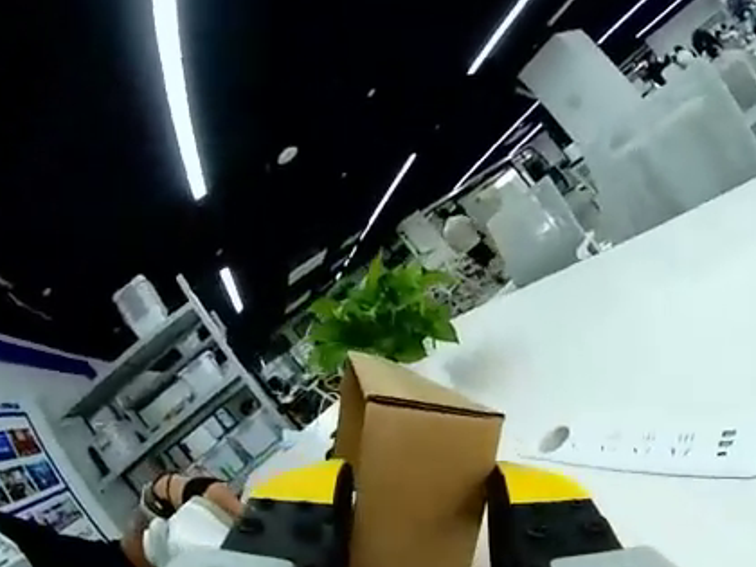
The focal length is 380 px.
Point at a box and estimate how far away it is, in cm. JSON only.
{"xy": [418, 441], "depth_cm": 10.2}
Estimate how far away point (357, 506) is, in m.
0.097
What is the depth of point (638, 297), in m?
0.526
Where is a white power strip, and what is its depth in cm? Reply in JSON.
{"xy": [647, 441], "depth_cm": 27.5}
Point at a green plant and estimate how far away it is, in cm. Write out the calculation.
Location: (386, 315)
Endpoints: (317, 321), (441, 302)
Apparent span = sqrt((441 - 317)^2 + (321 - 302)^2) = 125 px
Physical span: about 26.0 cm
Depth = focal length * physical span / apparent span = 380 * 26.0 / 125 = 79.0 cm
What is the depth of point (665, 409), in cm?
28.9
